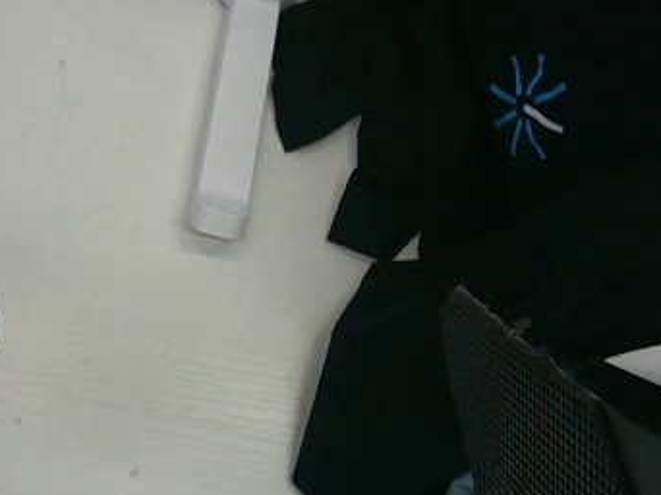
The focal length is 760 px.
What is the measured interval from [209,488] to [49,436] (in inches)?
3.28

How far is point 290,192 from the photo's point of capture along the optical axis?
1.450 ft

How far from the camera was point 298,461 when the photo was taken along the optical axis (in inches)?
15.08

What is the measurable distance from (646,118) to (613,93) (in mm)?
23

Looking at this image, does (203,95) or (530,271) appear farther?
(203,95)

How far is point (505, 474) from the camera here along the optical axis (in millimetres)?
119

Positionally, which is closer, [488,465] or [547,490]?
[547,490]

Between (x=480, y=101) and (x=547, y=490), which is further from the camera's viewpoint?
(x=480, y=101)

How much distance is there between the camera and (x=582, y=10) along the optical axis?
1.089ft

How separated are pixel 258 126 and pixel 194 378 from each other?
0.476 feet

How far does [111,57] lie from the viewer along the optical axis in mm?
438

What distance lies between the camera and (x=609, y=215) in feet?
0.913

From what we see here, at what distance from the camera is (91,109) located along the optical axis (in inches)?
16.66

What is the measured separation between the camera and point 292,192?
17.42 inches

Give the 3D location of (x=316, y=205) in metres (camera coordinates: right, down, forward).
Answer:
(-0.009, -0.025, 0.444)

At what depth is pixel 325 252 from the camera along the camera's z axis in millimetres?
436

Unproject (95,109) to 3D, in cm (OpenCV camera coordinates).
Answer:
(-13.6, -8.0, 42.4)

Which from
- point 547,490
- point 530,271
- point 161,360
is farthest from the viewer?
point 161,360

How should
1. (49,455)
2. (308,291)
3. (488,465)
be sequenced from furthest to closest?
(308,291), (49,455), (488,465)

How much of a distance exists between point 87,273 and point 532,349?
32.0cm

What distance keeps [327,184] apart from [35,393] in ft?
0.660

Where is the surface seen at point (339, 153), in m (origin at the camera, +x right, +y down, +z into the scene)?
(0.004, -0.057, 0.460)

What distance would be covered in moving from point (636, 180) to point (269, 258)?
8.16 inches
